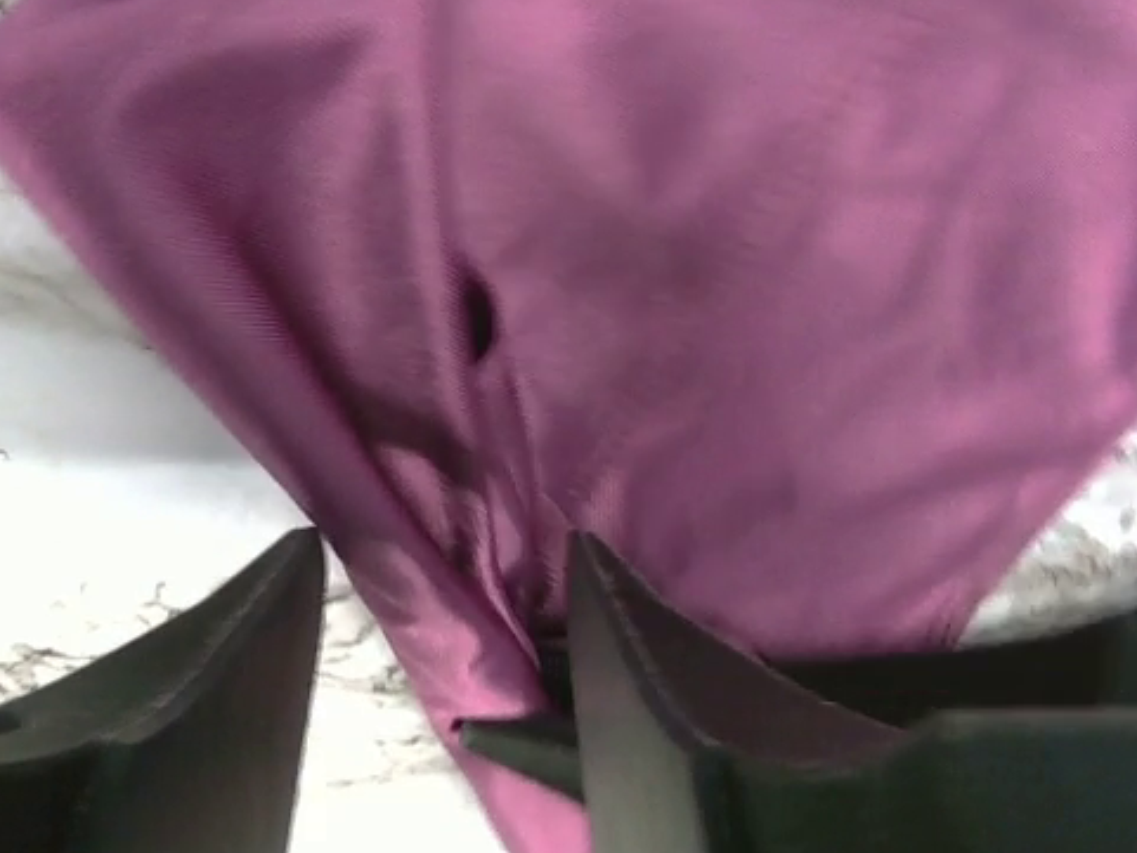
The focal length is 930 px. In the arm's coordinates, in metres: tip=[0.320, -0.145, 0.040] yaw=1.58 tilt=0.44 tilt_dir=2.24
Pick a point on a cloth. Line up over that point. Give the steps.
Cloth: at (748, 223)
Going straight down, the gripper lands at: (411, 486)
Gap right in the image ≈ 0.064 m
Gap up in the image ≈ 0.038 m
Image right, in the arm's axes = (cos(yaw), sin(yaw)) = (cos(1.58), sin(1.58)) = (-0.009, 1.000)
Image up, in the arm's axes = (-sin(yaw), cos(yaw)) = (-1.000, -0.009)
Move = gap right × image right + gap up × image up = 0.064 × (-0.009, 1.000) + 0.038 × (-1.000, -0.009) = (-0.039, 0.064) m
Goal = tip + move = (0.320, -0.145) + (-0.039, 0.064) = (0.281, -0.081) m
Distance to move = √((-0.039)² + 0.064²) = 0.075 m
Lined up to begin with (within 0.02 m)? 0.075 ≥ 0.02, so no
